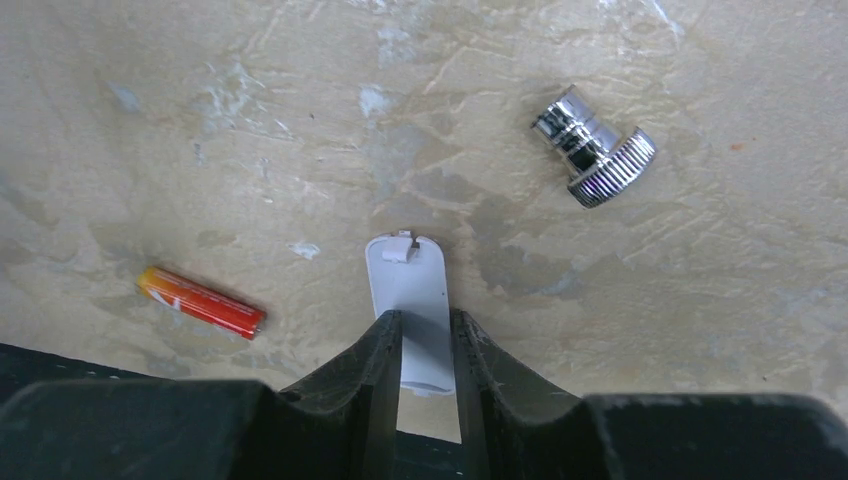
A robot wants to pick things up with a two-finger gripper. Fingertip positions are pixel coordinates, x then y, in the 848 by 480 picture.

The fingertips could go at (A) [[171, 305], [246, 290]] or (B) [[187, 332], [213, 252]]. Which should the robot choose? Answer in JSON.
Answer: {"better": "B", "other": "slips"}

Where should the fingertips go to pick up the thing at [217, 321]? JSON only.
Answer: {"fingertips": [[198, 329], [217, 263]]}

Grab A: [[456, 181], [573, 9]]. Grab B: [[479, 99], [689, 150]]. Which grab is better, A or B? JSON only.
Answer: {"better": "B", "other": "slips"}

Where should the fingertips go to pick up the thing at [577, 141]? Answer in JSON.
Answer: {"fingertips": [[518, 219], [638, 55]]}

